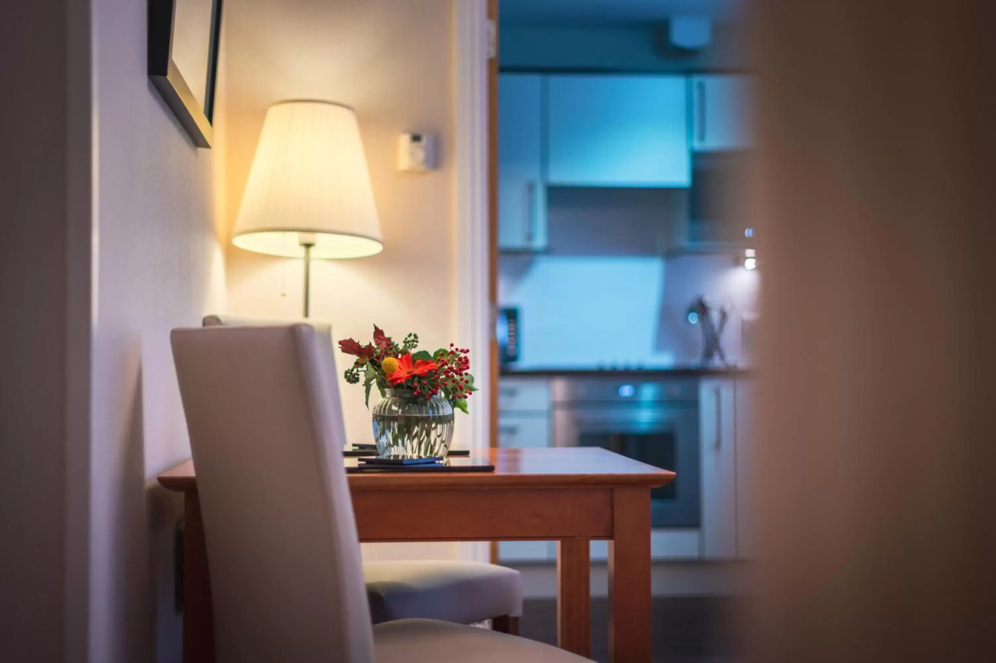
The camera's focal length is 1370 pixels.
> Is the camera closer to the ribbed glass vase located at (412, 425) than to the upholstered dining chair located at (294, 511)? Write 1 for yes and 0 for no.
0
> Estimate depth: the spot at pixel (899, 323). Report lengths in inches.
The spot at pixel (899, 323) sits about 49.0 in away.
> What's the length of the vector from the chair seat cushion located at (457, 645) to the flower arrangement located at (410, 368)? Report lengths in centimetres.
Best guess: 61.1 cm.
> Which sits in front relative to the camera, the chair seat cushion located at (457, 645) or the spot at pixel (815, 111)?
That's the spot at pixel (815, 111).
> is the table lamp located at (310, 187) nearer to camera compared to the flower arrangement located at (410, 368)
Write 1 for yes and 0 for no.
0
